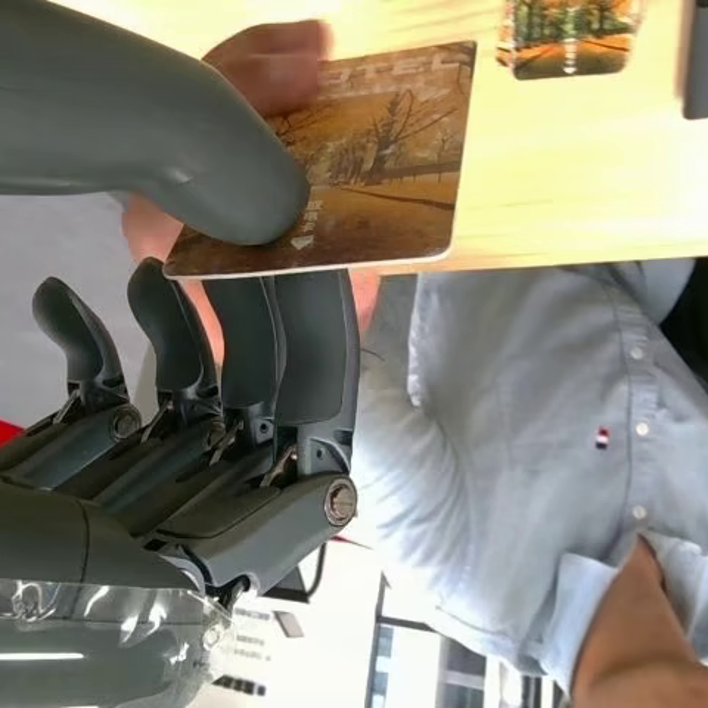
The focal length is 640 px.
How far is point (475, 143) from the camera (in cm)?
37.3
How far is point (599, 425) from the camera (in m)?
0.52
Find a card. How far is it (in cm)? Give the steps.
Position in the image: (570, 33)
Edge pixels: (512, 39), (633, 39)
Span in pixels = 633 - 512 = 121 px
True span ≈ 5.5 cm
Depth = focal length × true span / span in pixels = 640 × 5.5 / 121 = 29.1 cm
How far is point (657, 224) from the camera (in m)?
0.41
